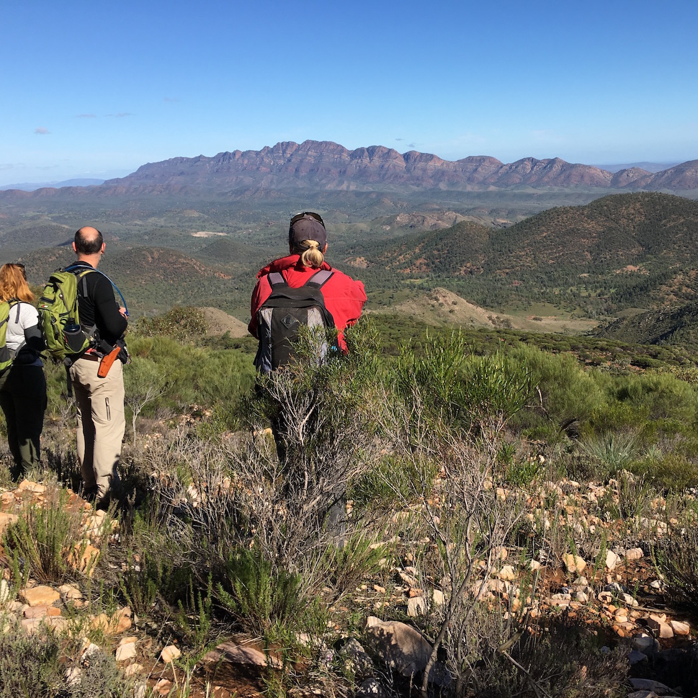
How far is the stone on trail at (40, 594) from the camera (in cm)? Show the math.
Edge pixels: (21, 596), (60, 594)
Actual size ≈ 16.2 cm
Size in the image = √((60 - 21)² + (596 - 594)²) = 39 px
Focal length ≈ 530 px
Depth = focal length · actual size / size in the image = 530 · 16.2 / 39 = 220.2 cm
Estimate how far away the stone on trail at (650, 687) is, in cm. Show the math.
Edge pixels: (629, 681), (675, 692)
Actual size ≈ 16.6 cm
Size in the image = √((675 - 629)² + (692 - 681)²) = 47 px
Depth = focal length · actual size / size in the image = 530 · 16.6 / 47 = 187.2 cm
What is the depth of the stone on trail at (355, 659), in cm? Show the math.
Edge pixels: (343, 641), (368, 675)
Actual size ≈ 14.5 cm
Size in the image = √((368 - 343)² + (675 - 641)²) = 42 px
Depth = focal length · actual size / size in the image = 530 · 14.5 / 42 = 183.0 cm
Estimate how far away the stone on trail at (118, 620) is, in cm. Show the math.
Edge pixels: (120, 608), (120, 632)
Actual size ≈ 9.3 cm
Size in the image = 632 - 608 = 24 px
Depth = focal length · actual size / size in the image = 530 · 9.3 / 24 = 205.4 cm
